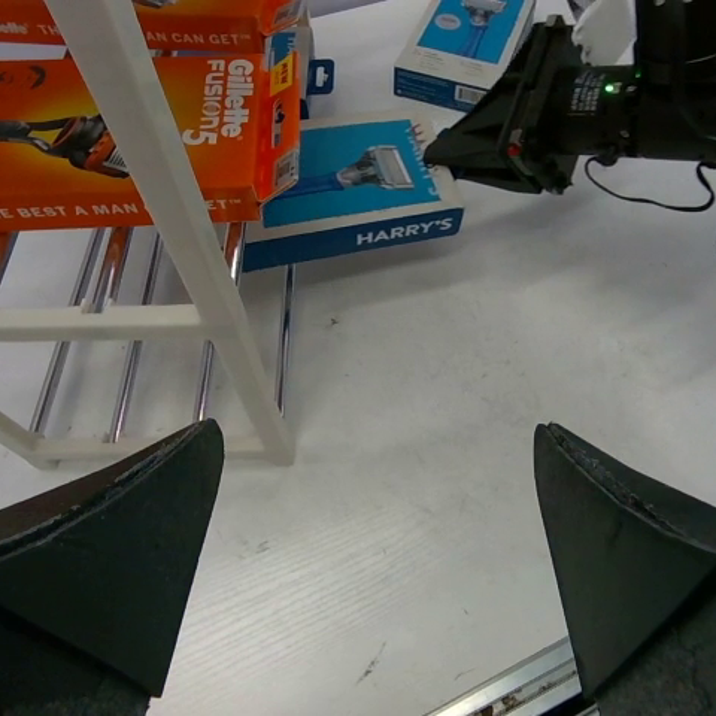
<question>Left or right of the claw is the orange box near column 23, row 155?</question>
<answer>Going by the photo, left.</answer>
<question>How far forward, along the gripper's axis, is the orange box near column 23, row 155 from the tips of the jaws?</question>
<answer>About 168 mm, forward only.</answer>
